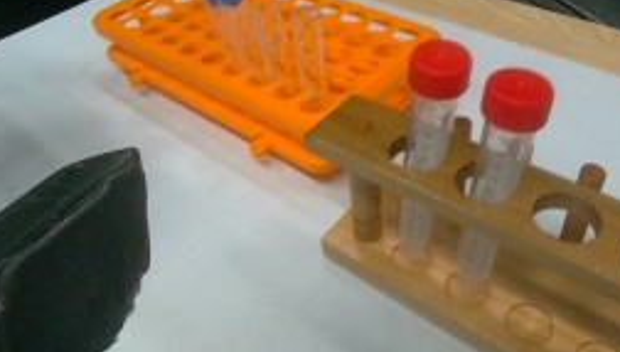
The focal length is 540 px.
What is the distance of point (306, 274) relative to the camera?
0.913 ft

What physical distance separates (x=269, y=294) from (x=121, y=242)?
0.20 meters

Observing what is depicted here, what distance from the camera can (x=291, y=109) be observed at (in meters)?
0.30

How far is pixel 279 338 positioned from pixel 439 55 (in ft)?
0.50

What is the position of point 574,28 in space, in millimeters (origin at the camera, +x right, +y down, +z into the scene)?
(231, -129, 442)

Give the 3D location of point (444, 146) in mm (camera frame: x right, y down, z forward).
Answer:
(49, -11, 193)

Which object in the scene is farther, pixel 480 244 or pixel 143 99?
pixel 143 99

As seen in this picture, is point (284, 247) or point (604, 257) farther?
point (284, 247)

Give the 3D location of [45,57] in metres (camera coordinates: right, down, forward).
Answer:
(-0.229, -0.103, 0.475)

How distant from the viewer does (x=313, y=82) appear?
28.5 centimetres

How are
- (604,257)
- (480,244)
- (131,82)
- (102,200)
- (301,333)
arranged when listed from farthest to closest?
(131,82), (301,333), (480,244), (604,257), (102,200)

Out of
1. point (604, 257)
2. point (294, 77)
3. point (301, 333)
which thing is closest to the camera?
point (604, 257)

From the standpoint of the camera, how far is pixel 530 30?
44.9cm

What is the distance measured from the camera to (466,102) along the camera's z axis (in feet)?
1.18

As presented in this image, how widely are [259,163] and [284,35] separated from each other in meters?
0.09

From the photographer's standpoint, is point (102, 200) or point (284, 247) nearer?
point (102, 200)

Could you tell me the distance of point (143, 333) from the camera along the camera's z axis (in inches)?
10.53

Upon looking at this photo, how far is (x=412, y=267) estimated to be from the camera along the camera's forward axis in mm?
255

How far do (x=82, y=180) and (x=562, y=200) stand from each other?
16.3 cm

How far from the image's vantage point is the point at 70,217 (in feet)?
0.23

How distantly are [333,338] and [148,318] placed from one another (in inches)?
3.63

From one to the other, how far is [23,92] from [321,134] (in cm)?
32.3

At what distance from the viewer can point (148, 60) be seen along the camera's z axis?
379 millimetres
